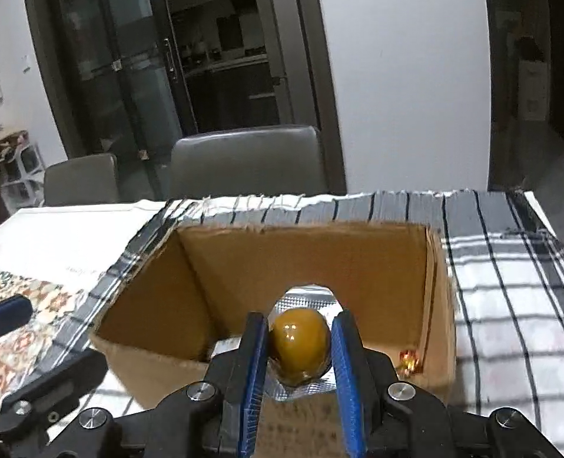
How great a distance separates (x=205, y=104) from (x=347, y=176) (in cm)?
246.3

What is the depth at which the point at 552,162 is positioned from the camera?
202.3 centimetres

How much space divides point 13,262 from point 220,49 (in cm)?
347.8

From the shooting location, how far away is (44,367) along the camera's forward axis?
0.403 meters

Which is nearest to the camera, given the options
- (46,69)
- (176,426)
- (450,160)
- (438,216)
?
(176,426)

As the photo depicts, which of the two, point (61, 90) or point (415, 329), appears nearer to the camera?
point (415, 329)

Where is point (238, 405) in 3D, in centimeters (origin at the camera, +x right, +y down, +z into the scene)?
(-1.0, 4.1, 7.8)

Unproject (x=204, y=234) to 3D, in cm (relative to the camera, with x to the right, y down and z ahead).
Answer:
(-7.0, 0.5, 32.6)

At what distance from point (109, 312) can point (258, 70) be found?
3.372 m

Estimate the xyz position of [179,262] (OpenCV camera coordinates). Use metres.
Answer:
(-0.099, 0.032, 0.339)

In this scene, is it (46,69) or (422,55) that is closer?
(422,55)

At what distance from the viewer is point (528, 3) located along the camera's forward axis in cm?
223.5

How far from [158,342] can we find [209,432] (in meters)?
0.251

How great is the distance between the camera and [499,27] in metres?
2.565

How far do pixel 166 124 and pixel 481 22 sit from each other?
4.858ft

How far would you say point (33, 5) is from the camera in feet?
4.486

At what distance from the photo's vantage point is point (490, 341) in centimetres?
32.0

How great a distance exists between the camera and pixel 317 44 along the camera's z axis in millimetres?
1202

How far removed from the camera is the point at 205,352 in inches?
14.66

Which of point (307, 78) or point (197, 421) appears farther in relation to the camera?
point (307, 78)

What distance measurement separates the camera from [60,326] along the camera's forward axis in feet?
1.560

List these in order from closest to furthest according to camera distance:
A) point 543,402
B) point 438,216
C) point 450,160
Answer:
point 543,402 < point 438,216 < point 450,160

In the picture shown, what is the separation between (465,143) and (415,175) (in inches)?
9.59
